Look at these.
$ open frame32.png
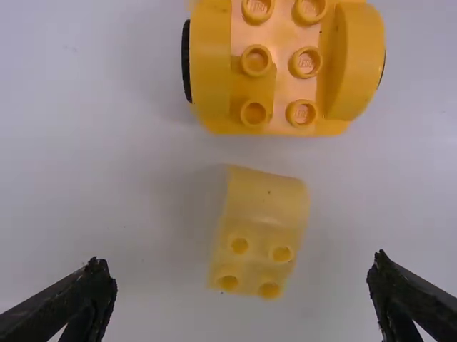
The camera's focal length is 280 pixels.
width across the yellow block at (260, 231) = 31 mm
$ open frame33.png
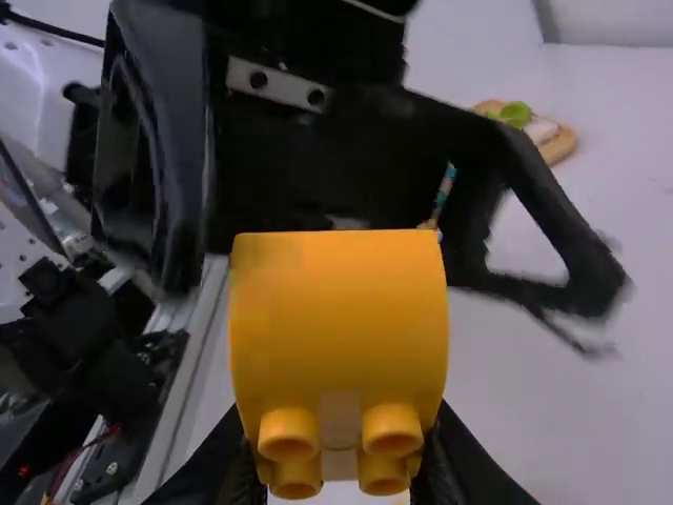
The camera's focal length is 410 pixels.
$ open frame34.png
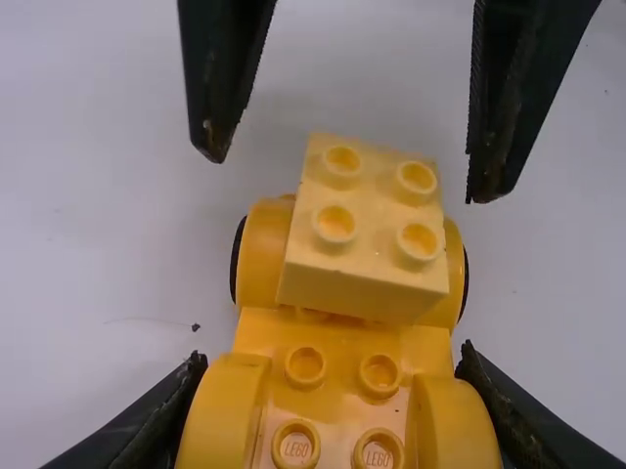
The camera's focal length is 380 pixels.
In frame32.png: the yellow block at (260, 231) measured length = 49 mm
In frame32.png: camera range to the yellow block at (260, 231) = 99 mm
